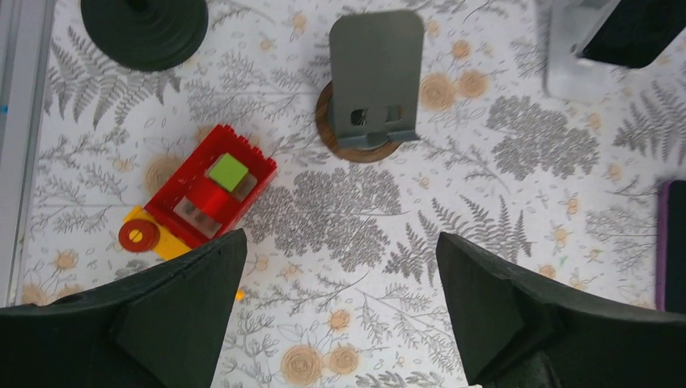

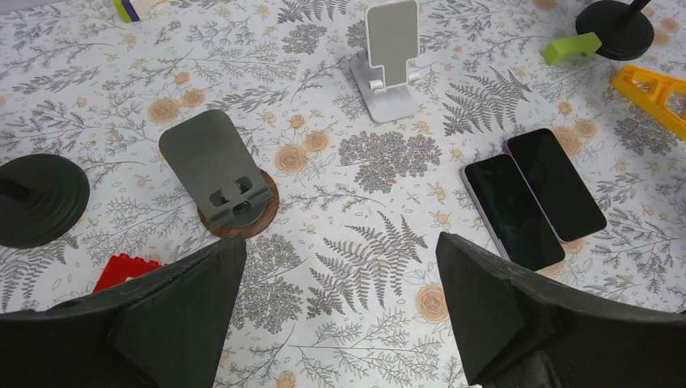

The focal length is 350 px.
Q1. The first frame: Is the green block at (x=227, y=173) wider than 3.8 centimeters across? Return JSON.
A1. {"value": false}

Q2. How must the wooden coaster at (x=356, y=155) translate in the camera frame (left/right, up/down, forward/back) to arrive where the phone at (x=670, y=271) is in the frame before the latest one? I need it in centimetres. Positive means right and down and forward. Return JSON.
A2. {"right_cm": 33.2, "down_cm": 11.9, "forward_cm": 1.9}

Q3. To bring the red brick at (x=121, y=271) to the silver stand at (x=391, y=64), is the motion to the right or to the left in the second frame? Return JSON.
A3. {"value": "right"}

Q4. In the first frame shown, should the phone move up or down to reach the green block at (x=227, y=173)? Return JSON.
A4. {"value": "up"}

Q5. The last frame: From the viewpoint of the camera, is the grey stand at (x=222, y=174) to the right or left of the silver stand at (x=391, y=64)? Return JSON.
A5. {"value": "left"}

